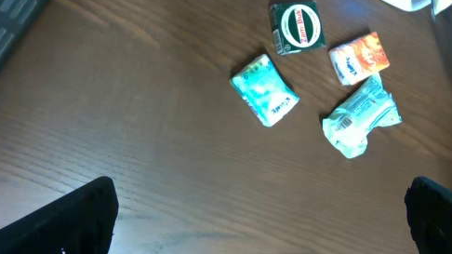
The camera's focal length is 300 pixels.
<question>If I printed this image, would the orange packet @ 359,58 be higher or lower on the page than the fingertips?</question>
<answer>higher</answer>
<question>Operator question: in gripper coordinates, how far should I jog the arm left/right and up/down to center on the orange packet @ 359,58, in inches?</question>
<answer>right 5.4, then down 2.8</answer>
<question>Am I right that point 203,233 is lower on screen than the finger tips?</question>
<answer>yes</answer>
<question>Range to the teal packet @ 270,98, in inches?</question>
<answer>14.2</answer>
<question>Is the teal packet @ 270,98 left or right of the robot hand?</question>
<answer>right</answer>
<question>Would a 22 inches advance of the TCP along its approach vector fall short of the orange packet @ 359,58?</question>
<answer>no</answer>
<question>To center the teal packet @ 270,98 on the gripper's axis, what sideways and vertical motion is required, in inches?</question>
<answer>right 0.5, then down 3.8</answer>
